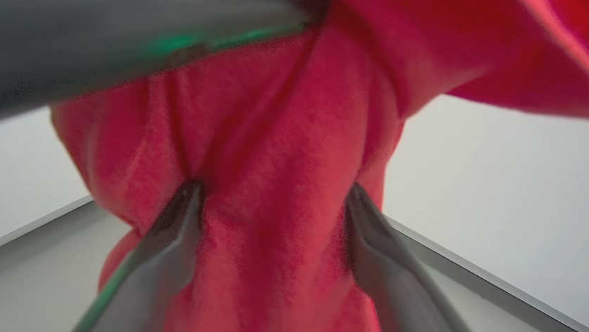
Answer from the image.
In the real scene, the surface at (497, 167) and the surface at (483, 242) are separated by 0.151 m, point to point.
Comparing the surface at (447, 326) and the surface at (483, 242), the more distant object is the surface at (483, 242).
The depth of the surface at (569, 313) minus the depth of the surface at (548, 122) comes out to 0.087 m.
